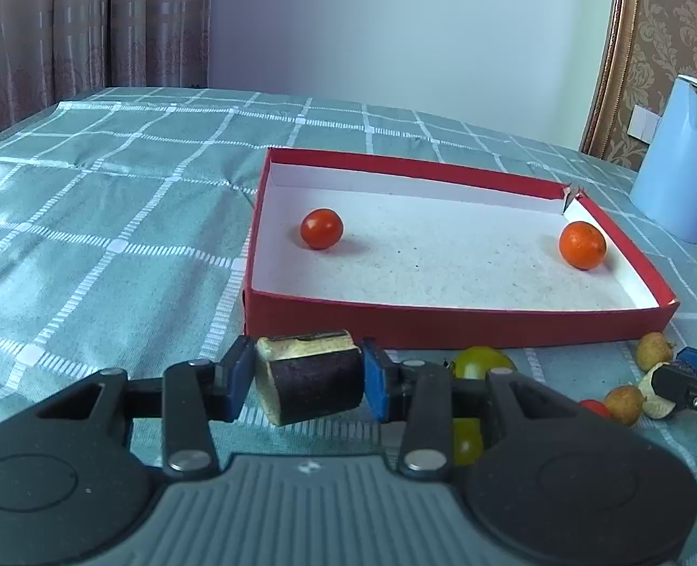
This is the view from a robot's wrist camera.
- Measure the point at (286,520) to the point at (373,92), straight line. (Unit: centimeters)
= 124.6
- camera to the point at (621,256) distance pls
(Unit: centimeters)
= 31.1
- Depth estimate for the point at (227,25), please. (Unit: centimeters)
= 108.5
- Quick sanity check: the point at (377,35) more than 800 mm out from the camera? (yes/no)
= Yes.
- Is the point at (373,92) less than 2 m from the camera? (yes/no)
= Yes.
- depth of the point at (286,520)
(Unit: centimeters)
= 5.0
